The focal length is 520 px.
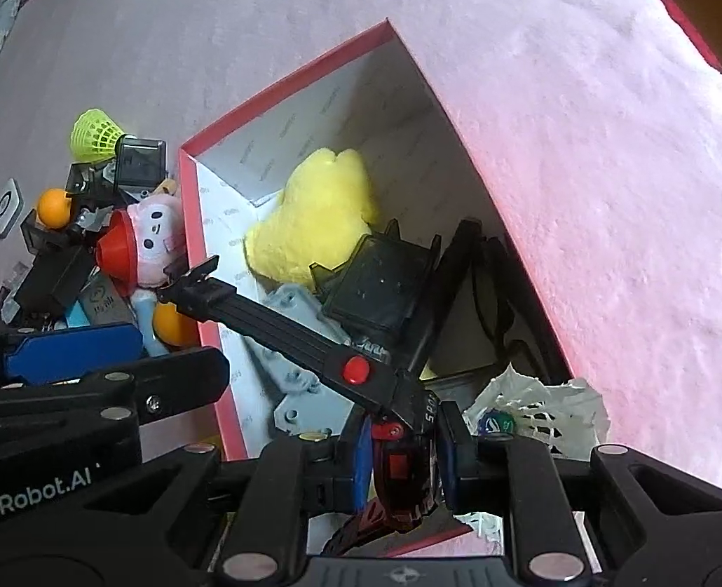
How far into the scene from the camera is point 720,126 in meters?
0.277

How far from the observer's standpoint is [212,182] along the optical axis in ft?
1.168

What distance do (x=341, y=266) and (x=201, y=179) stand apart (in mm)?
121

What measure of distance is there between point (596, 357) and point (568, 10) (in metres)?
0.280

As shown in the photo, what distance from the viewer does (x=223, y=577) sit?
0.183 feet

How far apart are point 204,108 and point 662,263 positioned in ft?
1.431

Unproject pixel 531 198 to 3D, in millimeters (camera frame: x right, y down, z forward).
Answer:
(107, -60, 314)

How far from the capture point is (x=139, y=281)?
381 mm

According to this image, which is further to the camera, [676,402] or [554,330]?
[676,402]

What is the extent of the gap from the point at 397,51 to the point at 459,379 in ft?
0.684

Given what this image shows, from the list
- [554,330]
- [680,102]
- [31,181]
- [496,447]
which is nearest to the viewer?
[496,447]

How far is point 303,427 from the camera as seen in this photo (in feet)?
0.870

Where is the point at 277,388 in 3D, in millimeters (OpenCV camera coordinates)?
(-47, 53, 287)

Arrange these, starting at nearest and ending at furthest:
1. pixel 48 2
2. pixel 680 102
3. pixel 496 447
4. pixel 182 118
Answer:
pixel 496 447, pixel 680 102, pixel 182 118, pixel 48 2

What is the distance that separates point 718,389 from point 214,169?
354 mm

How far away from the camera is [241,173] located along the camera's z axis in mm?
373

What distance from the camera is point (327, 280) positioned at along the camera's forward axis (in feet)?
0.990

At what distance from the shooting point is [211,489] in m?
0.084

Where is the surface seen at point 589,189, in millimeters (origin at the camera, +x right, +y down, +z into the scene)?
(141, -66, 300)

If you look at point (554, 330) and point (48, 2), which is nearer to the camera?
point (554, 330)

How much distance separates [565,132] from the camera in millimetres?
319

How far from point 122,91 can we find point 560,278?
0.576 m

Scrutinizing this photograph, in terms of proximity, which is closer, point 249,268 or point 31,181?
point 249,268
